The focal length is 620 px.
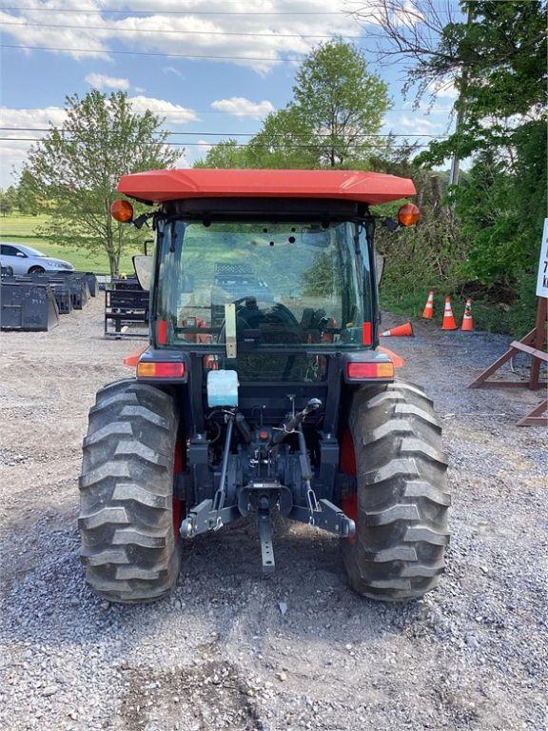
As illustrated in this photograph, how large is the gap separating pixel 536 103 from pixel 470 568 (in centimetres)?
813

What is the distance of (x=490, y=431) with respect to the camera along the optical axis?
264 inches

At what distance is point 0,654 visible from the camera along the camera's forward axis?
9.17 feet

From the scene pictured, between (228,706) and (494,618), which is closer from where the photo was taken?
(228,706)

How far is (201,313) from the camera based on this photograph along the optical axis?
3.32 meters

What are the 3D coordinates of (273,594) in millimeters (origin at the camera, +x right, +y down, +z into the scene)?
(-3, 1222, 3301)

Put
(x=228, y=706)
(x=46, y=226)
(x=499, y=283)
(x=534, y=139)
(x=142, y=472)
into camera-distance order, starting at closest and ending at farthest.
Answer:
(x=228, y=706) < (x=142, y=472) < (x=534, y=139) < (x=499, y=283) < (x=46, y=226)

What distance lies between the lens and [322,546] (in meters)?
3.85

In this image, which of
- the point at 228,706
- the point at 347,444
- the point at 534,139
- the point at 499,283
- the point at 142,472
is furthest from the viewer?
the point at 499,283

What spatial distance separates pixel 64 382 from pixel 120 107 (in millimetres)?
15065

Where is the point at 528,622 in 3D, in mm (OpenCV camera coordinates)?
(1280, 1294, 3107)

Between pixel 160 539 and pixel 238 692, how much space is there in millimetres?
750

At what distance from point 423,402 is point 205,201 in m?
1.58

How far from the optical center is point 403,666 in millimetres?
2770

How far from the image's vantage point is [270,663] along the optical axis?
109 inches

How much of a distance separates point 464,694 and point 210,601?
131 centimetres

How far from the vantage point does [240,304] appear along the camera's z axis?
11.0 feet

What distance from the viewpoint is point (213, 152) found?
42.0 metres

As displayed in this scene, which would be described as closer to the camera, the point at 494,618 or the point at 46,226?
the point at 494,618

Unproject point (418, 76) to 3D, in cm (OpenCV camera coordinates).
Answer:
(248, -496, 1062)

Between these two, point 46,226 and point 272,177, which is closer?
point 272,177

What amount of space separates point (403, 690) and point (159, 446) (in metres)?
1.54

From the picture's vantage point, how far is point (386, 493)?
117 inches
